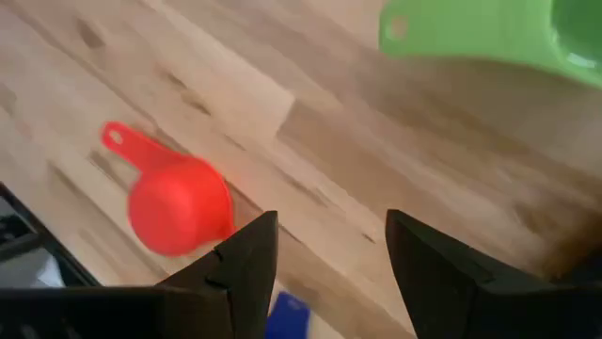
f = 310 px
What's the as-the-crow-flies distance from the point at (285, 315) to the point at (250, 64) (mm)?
198mm
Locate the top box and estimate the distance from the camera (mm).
I can't tell, because I don't see any top box.
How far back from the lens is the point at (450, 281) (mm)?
I'd say 67mm.
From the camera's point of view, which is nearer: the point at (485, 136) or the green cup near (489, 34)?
It looks like the green cup near (489, 34) is nearer.
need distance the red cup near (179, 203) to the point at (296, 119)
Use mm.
Somewhere around 102mm.
